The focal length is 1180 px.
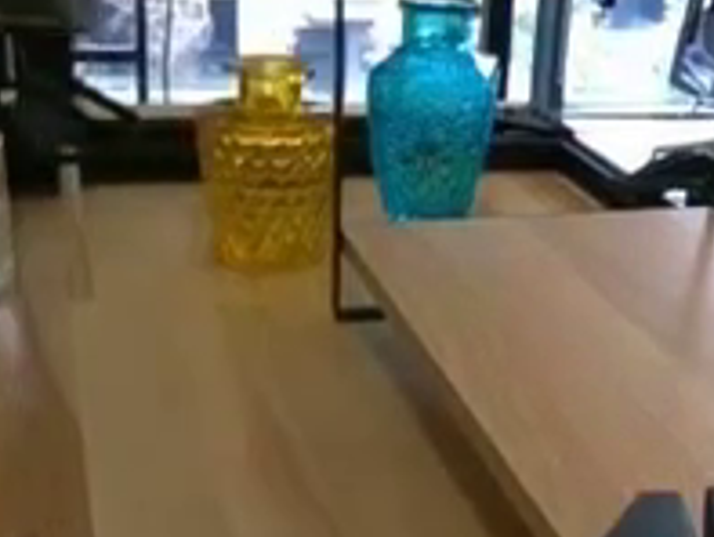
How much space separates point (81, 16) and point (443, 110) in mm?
315

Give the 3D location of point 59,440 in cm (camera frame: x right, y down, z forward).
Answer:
(-10.7, 6.5, 46.2)

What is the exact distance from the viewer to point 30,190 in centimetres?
72.8

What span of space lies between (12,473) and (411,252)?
0.186 meters

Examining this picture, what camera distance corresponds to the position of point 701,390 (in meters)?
0.406

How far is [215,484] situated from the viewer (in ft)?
1.427

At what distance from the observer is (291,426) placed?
0.476m

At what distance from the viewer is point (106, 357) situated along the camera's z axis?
528mm

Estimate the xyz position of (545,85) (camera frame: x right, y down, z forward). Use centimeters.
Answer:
(56.9, -54.3, 349.9)

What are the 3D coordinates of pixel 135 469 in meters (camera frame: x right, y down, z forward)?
(-0.077, 0.073, 0.443)

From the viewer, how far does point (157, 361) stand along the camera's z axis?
0.526 meters

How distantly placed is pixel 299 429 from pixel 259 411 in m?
0.021

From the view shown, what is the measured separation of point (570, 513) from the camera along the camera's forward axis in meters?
0.335

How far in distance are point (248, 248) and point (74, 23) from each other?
274 mm

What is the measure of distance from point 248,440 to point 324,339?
0.096 meters

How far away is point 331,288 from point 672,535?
52.0 centimetres

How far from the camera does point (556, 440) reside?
373 mm

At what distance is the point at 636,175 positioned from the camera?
71.8 centimetres
